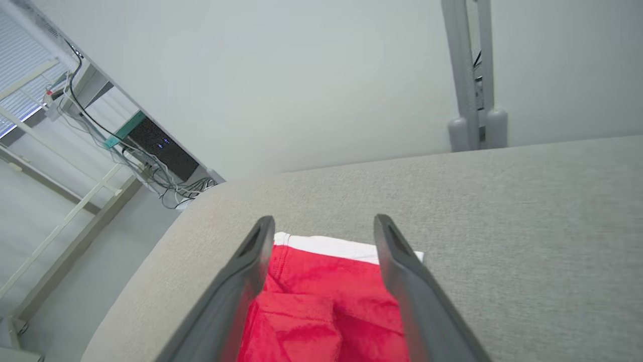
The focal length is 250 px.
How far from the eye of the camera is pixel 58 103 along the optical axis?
1.07m

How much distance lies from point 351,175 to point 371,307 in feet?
0.73

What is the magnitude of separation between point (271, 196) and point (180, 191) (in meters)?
1.27

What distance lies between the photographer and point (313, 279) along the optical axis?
229mm

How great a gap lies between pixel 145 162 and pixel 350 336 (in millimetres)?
1606

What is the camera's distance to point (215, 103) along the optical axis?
74.3 cm

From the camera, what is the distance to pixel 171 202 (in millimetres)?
1539

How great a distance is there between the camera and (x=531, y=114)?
0.47 meters

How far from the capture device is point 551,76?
40.8 centimetres

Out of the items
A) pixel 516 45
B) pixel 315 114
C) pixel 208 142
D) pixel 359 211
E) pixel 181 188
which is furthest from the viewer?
pixel 181 188

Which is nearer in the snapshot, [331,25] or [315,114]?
[331,25]

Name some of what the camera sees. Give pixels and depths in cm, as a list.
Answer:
- garment (326, 302): 20.4 cm

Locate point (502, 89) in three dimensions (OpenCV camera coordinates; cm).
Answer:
(34.3, -17.0, 45.9)

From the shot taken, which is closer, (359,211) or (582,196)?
(582,196)

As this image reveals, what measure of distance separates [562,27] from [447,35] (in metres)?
0.16

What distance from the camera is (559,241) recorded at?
195 millimetres

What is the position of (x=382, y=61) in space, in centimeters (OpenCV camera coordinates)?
(12.3, -23.5, 49.0)

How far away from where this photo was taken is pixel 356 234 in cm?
29.2
